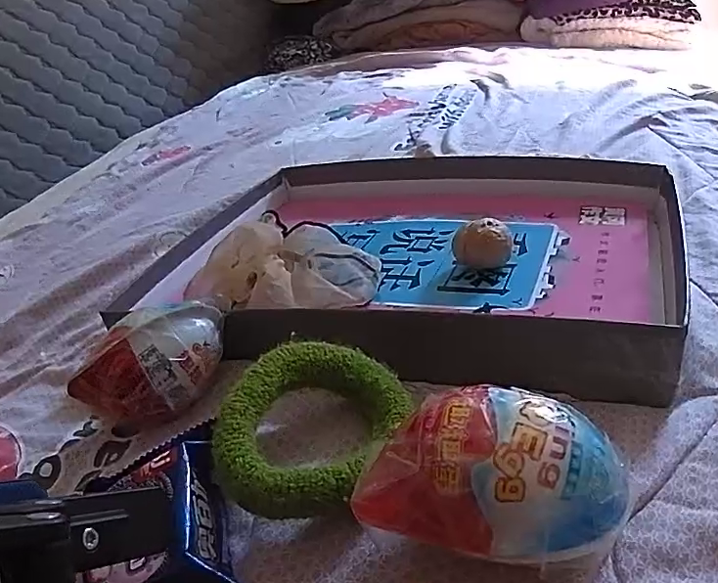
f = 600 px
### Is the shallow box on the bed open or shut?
The box is open, with its contents in view.

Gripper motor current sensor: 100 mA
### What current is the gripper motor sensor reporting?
100 mA

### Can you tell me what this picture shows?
It shows a bed with patterned bedding, on which sit a shallow dark-edged box holding a pink and blue printed item, a small round brown object and a crumpled pale bag, with a green fuzzy ring and two egg-shaped packages in front.

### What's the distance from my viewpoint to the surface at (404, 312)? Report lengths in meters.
0.248 metres.

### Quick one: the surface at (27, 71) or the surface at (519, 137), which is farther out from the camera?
The surface at (27, 71).

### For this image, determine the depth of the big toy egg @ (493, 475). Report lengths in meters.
0.144 metres.

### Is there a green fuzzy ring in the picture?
Yes, a green fuzzy ring is lying on the bedding.

